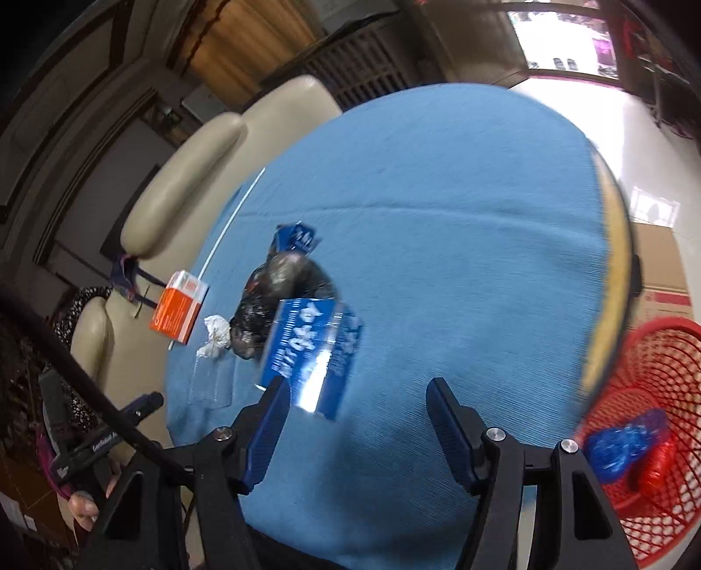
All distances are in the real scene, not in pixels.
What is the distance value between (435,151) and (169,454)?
399 millimetres

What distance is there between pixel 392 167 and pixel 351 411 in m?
0.320

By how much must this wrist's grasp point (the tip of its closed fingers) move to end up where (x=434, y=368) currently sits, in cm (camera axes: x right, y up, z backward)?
(5.8, -0.7, -6.0)

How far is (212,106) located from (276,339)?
4875 millimetres

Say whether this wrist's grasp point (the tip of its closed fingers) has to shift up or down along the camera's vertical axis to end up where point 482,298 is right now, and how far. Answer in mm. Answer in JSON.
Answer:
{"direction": "up", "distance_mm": 45}

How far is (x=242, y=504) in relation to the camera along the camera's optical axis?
0.707 feet

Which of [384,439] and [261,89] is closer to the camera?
[384,439]

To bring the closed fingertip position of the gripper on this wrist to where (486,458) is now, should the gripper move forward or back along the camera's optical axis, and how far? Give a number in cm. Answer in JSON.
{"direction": "back", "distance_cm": 5.5}

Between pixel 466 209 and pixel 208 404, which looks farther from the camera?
pixel 208 404

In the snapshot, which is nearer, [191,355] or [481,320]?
[481,320]

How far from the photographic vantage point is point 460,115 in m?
0.328

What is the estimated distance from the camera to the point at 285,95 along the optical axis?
0.703 meters

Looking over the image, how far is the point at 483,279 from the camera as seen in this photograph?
199 millimetres

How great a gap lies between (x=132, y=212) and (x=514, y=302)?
88.7 centimetres

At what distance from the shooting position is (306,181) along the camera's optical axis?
1.564 feet

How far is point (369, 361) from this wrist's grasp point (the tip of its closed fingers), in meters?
0.094

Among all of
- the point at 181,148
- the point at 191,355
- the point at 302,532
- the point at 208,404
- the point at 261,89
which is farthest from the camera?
the point at 261,89

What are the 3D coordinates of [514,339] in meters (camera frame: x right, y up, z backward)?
(0.112, -0.021, -0.165)

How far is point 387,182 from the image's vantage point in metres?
0.331

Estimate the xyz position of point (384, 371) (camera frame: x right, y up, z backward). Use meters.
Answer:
(0.024, -0.049, -0.211)

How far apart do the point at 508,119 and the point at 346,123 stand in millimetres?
414

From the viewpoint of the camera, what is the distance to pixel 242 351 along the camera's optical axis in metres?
0.269

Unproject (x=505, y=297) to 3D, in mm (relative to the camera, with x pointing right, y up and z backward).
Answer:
(115, 9, -182)

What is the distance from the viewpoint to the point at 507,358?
0.163 meters

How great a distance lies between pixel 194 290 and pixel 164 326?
0.095 metres

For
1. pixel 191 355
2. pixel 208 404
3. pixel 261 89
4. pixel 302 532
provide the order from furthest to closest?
pixel 261 89 > pixel 191 355 > pixel 208 404 > pixel 302 532

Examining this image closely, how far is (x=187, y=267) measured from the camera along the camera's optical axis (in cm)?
68.4
